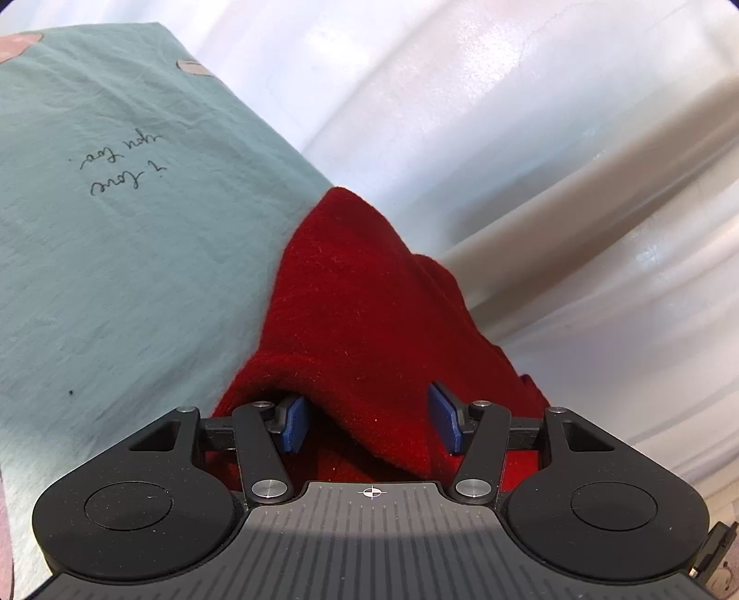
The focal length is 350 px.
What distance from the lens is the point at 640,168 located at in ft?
0.748

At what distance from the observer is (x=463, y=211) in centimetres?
32.8

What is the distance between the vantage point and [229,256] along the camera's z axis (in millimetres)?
180

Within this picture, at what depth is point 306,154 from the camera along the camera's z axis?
1.090 feet

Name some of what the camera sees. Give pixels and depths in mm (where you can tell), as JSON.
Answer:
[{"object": "pale teal sheet", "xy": [116, 240], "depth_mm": 132}, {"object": "white curtain", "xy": [531, 139], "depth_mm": 267}, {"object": "red fleece garment", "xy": [365, 296]}]

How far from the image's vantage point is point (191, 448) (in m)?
0.070

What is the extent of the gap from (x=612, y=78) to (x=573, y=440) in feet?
1.043

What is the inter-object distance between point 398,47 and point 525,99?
124 mm

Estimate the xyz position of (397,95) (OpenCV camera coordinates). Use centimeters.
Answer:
(2.5, -19.4, 27.8)

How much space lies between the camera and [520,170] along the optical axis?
0.945 feet

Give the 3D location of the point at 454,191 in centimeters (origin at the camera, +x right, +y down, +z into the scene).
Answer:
(8.2, -11.1, 31.9)

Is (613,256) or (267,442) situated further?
(613,256)

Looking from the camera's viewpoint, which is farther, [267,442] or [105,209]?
[105,209]

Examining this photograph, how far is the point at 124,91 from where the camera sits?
17.7 centimetres

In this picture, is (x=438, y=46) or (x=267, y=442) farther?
(x=438, y=46)

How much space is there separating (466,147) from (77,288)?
0.314 m

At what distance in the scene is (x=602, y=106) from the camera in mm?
224

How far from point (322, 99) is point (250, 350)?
0.863 feet
